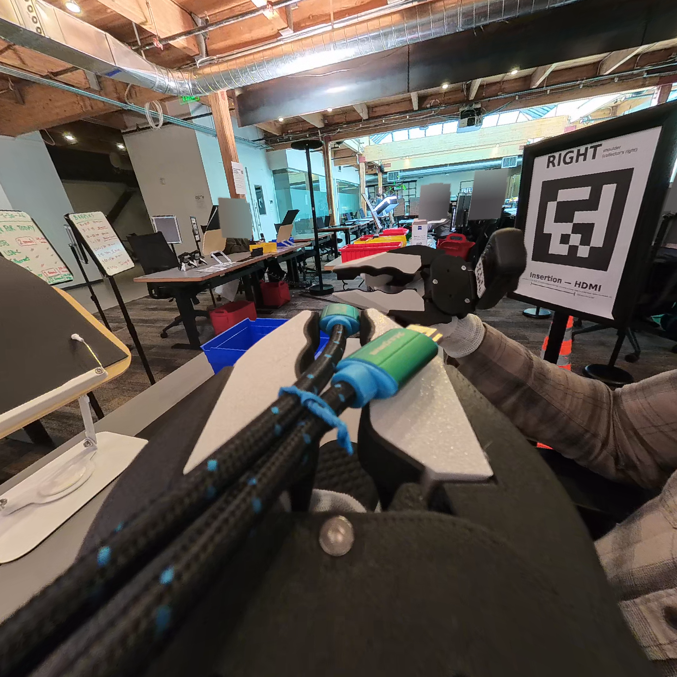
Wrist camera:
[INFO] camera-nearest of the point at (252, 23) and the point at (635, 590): point at (635, 590)
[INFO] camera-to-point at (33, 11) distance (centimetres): 228.9
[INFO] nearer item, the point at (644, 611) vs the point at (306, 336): point at (306, 336)
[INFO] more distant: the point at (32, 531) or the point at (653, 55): point at (653, 55)
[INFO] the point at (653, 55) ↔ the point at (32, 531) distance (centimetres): 880.7
